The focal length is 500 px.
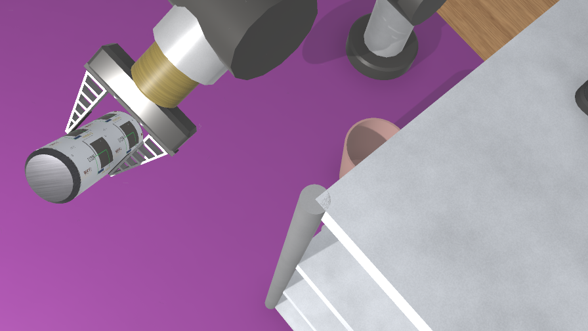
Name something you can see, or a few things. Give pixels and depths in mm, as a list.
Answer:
- can (82, 157): 447 mm

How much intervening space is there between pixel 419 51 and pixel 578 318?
27.07 inches

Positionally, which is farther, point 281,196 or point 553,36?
point 281,196

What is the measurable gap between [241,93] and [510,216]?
596mm

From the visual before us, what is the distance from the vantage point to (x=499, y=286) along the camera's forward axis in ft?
0.84

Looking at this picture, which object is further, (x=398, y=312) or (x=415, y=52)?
(x=415, y=52)

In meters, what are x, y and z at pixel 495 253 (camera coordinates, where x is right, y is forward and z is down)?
(0.107, 0.264, 0.046)

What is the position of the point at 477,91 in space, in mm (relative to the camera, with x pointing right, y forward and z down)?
(111, 301, -45)

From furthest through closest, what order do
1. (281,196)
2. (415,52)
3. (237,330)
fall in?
(415,52) → (281,196) → (237,330)

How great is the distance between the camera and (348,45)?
84.2 centimetres

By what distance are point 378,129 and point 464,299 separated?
471 millimetres

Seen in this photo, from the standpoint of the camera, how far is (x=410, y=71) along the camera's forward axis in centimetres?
86.2

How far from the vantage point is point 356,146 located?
0.74 meters

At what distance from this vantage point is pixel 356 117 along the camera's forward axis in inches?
32.18

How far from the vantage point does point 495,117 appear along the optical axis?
0.30 meters

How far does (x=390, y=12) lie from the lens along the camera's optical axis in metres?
0.73

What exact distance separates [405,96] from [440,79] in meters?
0.07

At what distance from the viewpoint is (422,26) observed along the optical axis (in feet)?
2.95
